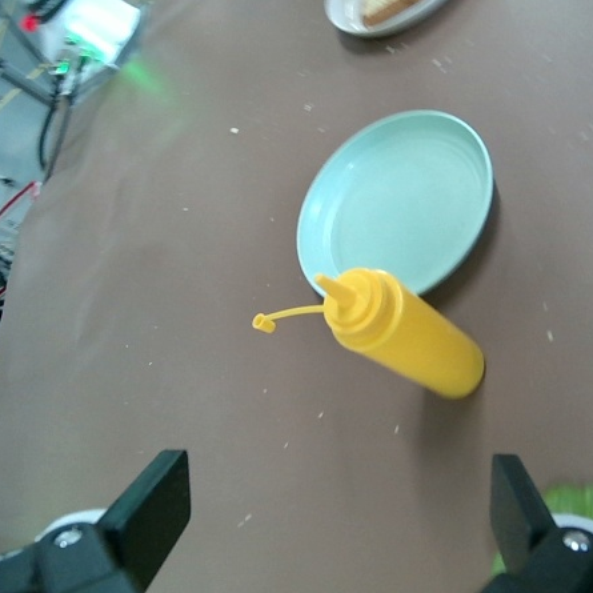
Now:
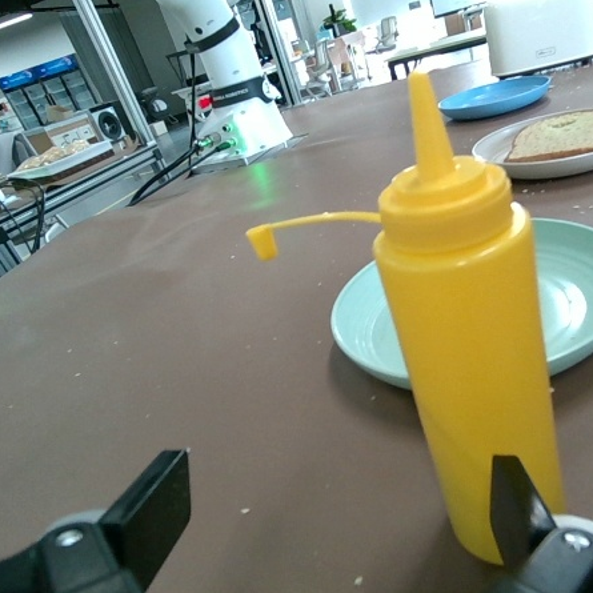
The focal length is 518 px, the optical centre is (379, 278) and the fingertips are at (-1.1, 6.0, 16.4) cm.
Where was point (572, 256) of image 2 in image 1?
[444, 138]
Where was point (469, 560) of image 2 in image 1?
[447, 403]
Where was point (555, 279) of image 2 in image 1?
[439, 165]
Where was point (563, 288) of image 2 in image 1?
[446, 174]
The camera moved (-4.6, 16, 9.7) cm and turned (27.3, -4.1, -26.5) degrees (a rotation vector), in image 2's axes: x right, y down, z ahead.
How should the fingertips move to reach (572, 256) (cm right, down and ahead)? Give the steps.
Match in image 1: (444, 138)
Lens distortion: small
Without the rotation = (444, 138) rotated by (-27.3, 4.1, 26.5) degrees = (481, 435)
Shift in y = 435 - 256 = 179 px
Pixels from centre = 435 - 278 = 157 px
Depth = (focal length * move down - pixels from centre * move ahead) / shift = (518 * 16 - 157 * 9.7) / 179 = (8288 - 1522.9) / 179 = 6765.1 / 179 = 37.8 cm
Right of the camera = (x - centre x) * depth / focal length = (572 - 379) * 37.8 / 518 = 14.1 cm
Down from the camera = (y - centre y) * depth / focal length = (256 - 278) * 37.8 / 518 = -1.6 cm
From the fingertips = (right, down, depth) - fingertips = (14.1, -1.6, 37.8) - (-1.1, 6.0, 16.4) = (15.2, -7.6, 21.4) cm
Would closing now pinch that exact spot? no
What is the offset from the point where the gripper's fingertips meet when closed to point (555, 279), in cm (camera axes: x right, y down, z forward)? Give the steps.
Match in image 1: (439, 165)
Lens distortion: small
Without the rotation = (439, 165) rotated by (-27.3, 4.1, 26.5) degrees = (466, 458)
Shift in y = 458 - 279 = 179 px
Pixels from centre = 458 - 278 = 180 px
Depth = (focal length * move down - pixels from centre * move ahead) / shift = (518 * 16 - 180 * 9.7) / 179 = (8288 - 1746) / 179 = 6542 / 179 = 36.5 cm
Right of the camera = (x - centre x) * depth / focal length = (555 - 379) * 36.5 / 518 = 12.4 cm
Down from the camera = (y - centre y) * depth / focal length = (279 - 278) * 36.5 / 518 = 0.1 cm
From the fingertips = (right, down, depth) - fingertips = (12.4, 0.1, 36.5) - (-1.1, 6.0, 16.4) = (13.5, -5.9, 20.1) cm
Would closing now pinch that exact spot? no
